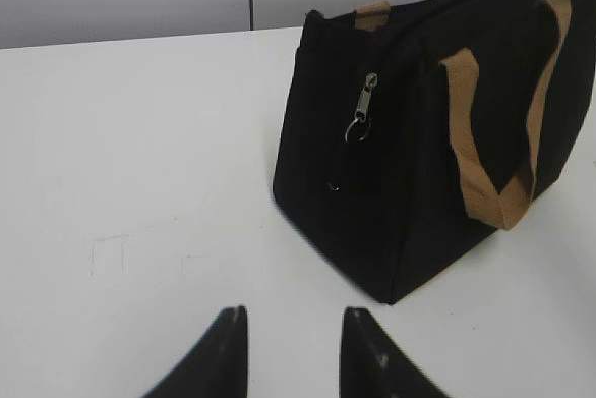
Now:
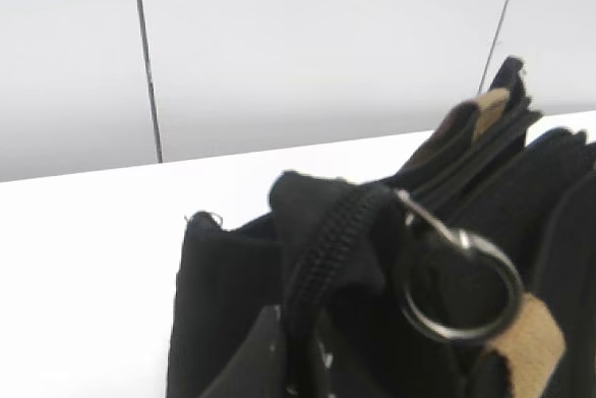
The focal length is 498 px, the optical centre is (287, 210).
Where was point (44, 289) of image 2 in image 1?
[247, 110]
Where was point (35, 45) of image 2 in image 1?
out of view
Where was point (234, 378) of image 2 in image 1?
on the gripper
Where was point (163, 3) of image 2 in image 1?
out of view
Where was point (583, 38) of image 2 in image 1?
out of view
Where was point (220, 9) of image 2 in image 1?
out of view
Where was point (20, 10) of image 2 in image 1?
out of view
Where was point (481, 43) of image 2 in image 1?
out of view
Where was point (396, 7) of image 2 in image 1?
out of view
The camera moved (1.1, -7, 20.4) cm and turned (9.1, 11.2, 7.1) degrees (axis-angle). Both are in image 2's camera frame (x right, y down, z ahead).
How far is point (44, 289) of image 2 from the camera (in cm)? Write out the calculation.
Same point in image 1: (247, 110)
Lens distortion: small
Corrected for the turn = (247, 110) rotated by (-9.1, -11.2, -7.1) degrees = (140, 200)
Parallax in x = 140 - 44 = 96 px
Pixels from centre = 140 - 287 = -147 px
Depth = (focal length × move right - pixels from centre × move ahead) / parallax = (498 × 1.1 - (-147) × 20.4) / 96 = (547.8 - (-2998.8)) / 96 = 3546.6 / 96 = 36.9 cm
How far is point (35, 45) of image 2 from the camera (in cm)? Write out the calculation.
Same point in image 1: out of view, so can't triangulate
Estimated depth ≈ 47.1 cm
